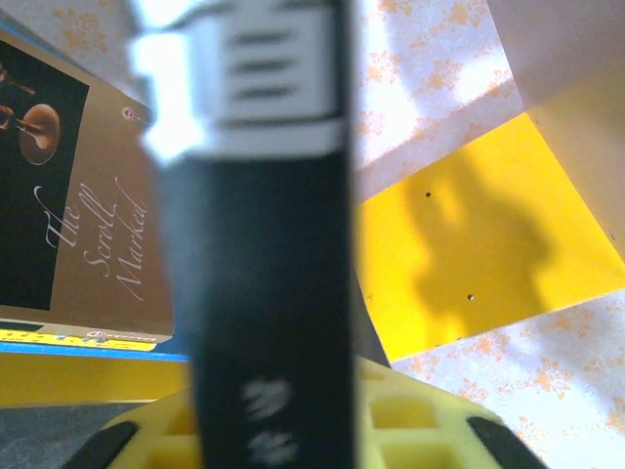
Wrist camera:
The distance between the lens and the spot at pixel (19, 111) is 0.19 meters.
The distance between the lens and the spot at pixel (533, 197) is 0.37 meters.
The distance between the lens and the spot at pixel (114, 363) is 0.34 meters.
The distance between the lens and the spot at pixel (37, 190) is 0.18 meters.
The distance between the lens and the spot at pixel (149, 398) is 0.35 meters.
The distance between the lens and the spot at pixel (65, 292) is 0.17 meters.
